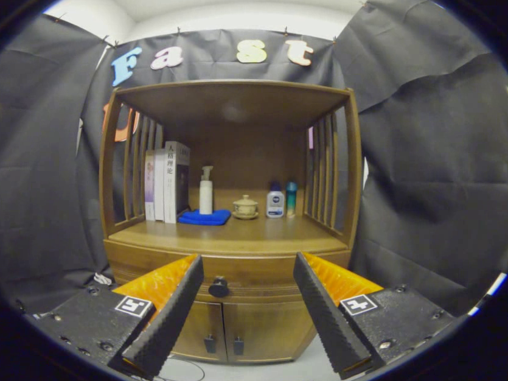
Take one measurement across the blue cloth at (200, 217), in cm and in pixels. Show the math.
Real span ≈ 15.6 cm
Edges: (177, 218), (229, 217)
Span in the image = √((229 - 177)² + (218 - 217)²) = 52 px
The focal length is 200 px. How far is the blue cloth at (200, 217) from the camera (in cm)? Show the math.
Distance from the camera = focal length · real span / span in the image = 200 · 15.6 / 52 = 60.0 cm
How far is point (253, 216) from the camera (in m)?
0.632
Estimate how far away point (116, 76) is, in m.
0.944
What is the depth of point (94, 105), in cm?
90.6
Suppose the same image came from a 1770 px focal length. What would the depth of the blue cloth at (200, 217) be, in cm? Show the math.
Distance from the camera = focal length · real span / span in the image = 1770 · 15.6 / 52 = 531.0 cm
